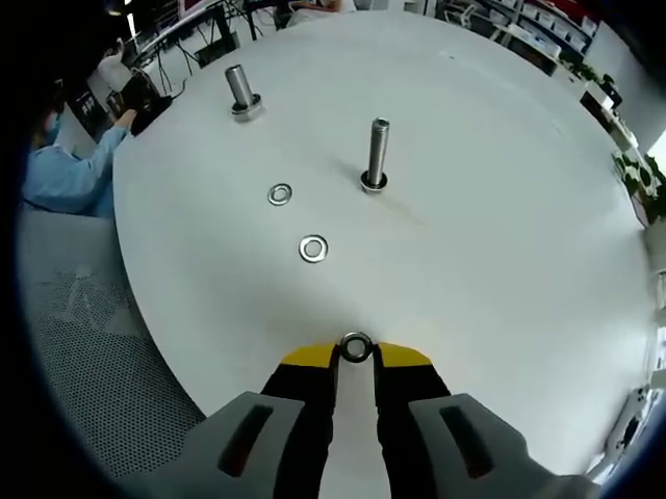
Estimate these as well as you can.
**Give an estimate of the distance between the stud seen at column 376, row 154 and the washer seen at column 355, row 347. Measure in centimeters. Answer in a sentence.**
Going straight from the stud seen at column 376, row 154 to the washer seen at column 355, row 347 covers 11.7 centimeters.

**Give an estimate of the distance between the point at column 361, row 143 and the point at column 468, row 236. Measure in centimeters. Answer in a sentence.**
Going straight from the point at column 361, row 143 to the point at column 468, row 236 covers 11.6 centimeters.

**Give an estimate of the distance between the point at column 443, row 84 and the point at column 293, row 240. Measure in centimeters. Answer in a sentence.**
Going straight from the point at column 443, row 84 to the point at column 293, row 240 covers 28.6 centimeters.

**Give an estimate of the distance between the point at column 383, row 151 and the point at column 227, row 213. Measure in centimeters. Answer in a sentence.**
Going straight from the point at column 383, row 151 to the point at column 227, row 213 covers 12.6 centimeters.

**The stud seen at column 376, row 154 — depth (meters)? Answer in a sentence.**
The distance between the lens and the stud seen at column 376, row 154 is 0.125 meters.

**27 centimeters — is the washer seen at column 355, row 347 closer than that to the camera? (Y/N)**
Y

